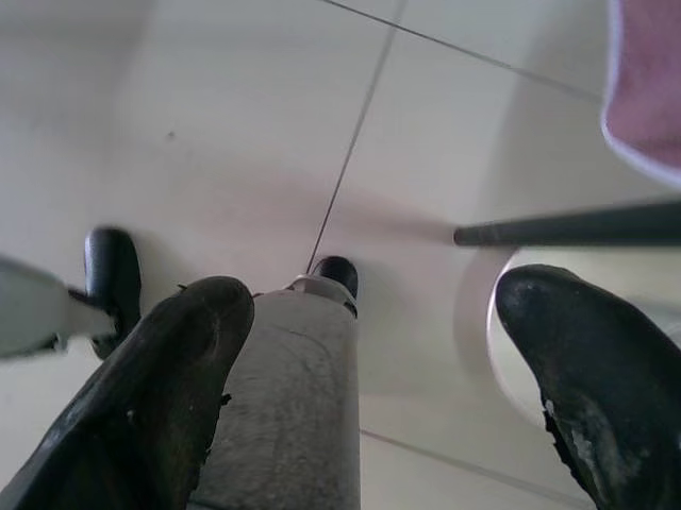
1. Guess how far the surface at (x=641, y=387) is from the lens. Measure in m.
0.061
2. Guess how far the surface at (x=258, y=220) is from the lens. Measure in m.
0.659
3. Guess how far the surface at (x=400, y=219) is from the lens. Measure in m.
0.667
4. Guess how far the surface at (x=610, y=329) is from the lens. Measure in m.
0.069
